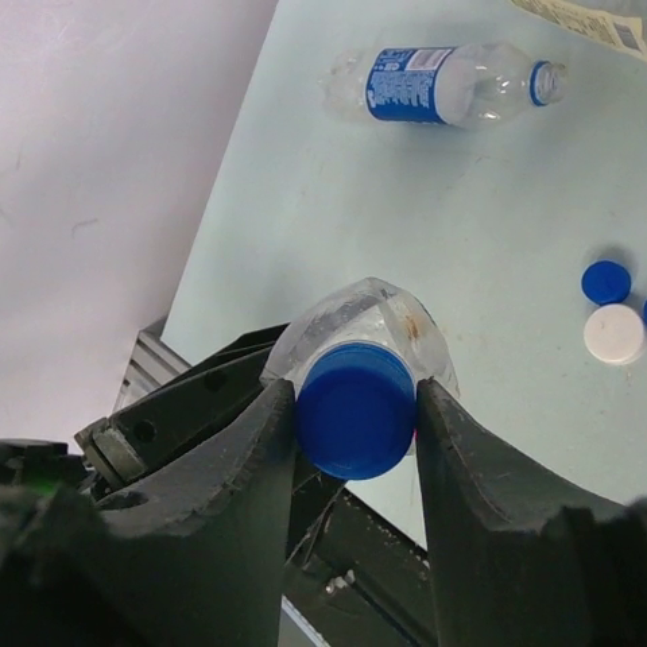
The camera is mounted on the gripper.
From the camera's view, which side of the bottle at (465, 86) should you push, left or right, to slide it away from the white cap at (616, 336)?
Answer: right
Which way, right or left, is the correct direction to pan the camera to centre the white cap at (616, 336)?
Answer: right
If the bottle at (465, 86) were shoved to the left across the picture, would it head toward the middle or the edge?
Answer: the middle
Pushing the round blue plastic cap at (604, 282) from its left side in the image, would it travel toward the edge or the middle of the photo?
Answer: the edge
